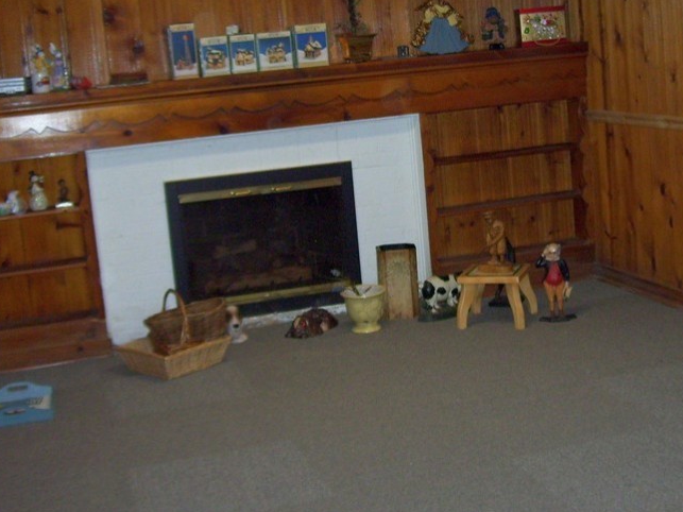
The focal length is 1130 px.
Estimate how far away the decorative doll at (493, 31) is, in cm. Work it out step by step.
Opposite edges: (494, 6), (492, 50)
Real size ≈ 23.4 cm
Apparent size = √((494 − 492)² + (50 − 6)²) = 44 px
Distance from the camera = focal length × real size / apparent size = 1130 × 23.4 / 44 = 601.0 cm
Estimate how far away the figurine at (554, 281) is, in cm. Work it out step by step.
Opposite edges: (548, 243), (562, 321)
Real size ≈ 40.5 cm
Apparent size = √((562 − 548)² + (321 − 243)²) = 79 px
Distance from the camera = focal length × real size / apparent size = 1130 × 40.5 / 79 = 579.3 cm
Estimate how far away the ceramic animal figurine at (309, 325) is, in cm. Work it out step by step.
Opposite edges: (286, 335), (338, 320)
Real size ≈ 27.1 cm
Apparent size = √((338 − 286)² + (335 − 320)²) = 54 px
Distance from the camera = focal length × real size / apparent size = 1130 × 27.1 / 54 = 567.1 cm
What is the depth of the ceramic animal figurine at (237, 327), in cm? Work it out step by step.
Opposite edges: (228, 305), (240, 343)
Real size ≈ 19.8 cm
Apparent size = √((240 − 228)² + (343 − 305)²) = 40 px
Distance from the camera = focal length × real size / apparent size = 1130 × 19.8 / 40 = 559.4 cm
